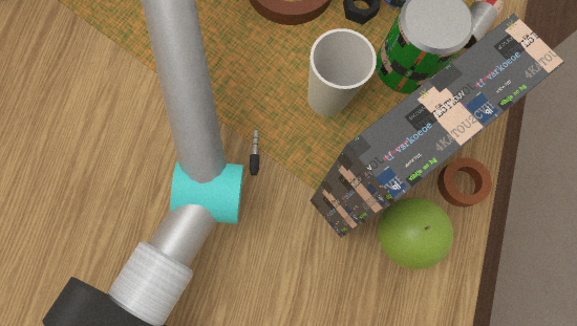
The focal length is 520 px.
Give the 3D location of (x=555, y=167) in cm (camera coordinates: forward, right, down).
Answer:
(114.1, 55.4, 0.9)

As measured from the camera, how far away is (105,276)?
550 mm

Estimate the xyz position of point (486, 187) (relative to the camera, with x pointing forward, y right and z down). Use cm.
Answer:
(59.1, 21.5, 2.6)

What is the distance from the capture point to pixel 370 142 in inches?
15.03

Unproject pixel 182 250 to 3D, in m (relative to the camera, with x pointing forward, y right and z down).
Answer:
(0.453, -0.094, 0.077)

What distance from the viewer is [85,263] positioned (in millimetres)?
551

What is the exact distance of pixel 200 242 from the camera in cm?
46.8

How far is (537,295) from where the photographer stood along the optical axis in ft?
3.51

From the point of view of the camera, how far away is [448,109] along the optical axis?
393 millimetres

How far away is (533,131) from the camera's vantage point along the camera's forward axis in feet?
4.23

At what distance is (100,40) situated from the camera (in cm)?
62.0

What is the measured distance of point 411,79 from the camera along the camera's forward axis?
58.8cm
